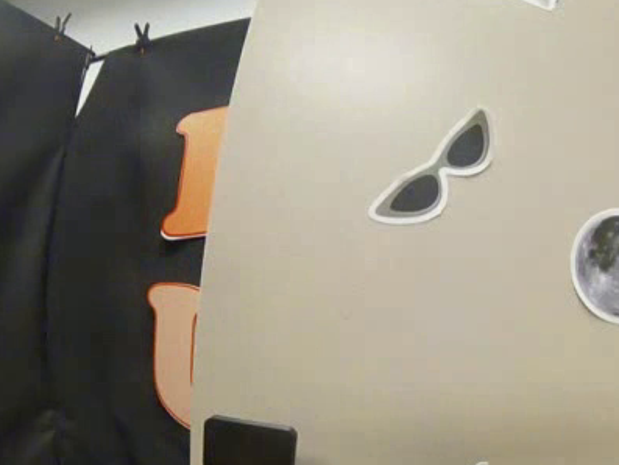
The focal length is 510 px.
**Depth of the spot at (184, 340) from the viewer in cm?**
89

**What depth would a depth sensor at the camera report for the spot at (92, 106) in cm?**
114

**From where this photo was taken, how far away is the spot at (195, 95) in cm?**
106

